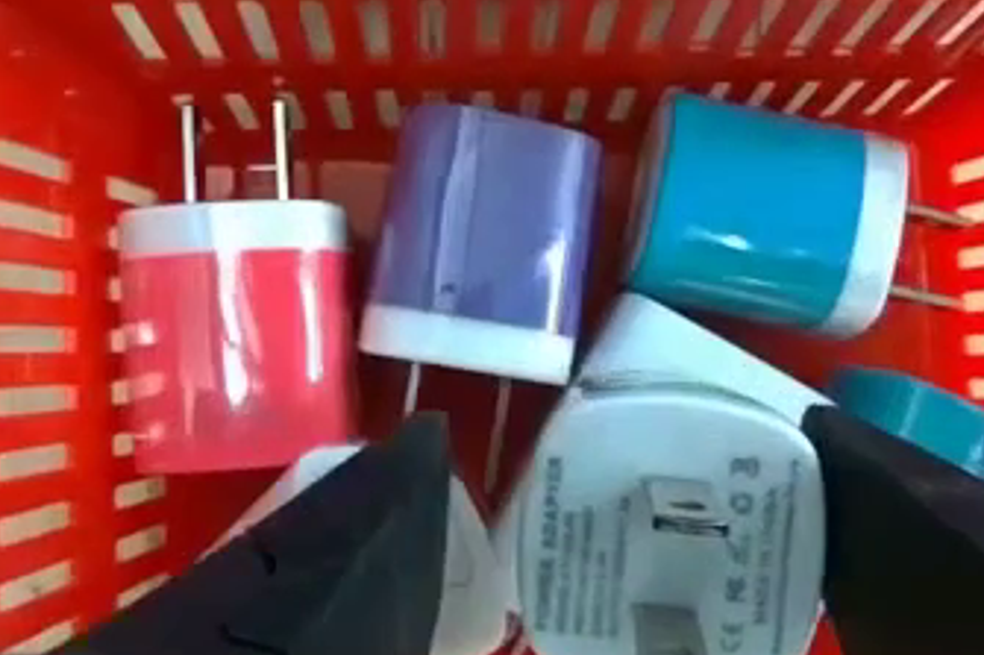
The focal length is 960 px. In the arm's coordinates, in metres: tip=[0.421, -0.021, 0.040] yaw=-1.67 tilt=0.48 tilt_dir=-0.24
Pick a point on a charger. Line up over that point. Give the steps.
Charger: pixel (662, 527)
Spot straight below the gripper: (644, 459)
Gap right in the image ≈ 0.001 m
Gap up in the image ≈ -0.007 m
Image right, in the arm's axes = (cos(yaw), sin(yaw)) = (cos(-1.67), sin(-1.67)) = (-0.099, -0.995)
Image up, in the arm's axes = (-sin(yaw), cos(yaw)) = (0.995, -0.099)
Move = gap right × image right + gap up × image up = 0.001 × (-0.099, -0.995) + (-0.007) × (0.995, -0.099) = (-0.007, 0.000) m
New position = tip + move = (0.421, -0.021) + (-0.007, 0.000) = (0.414, -0.021) m
Distance to move = √((-0.007)² + 0.000²) = 0.007 m
Lined up already (within 0.02 m)? 0.007 < 0.02, so yes
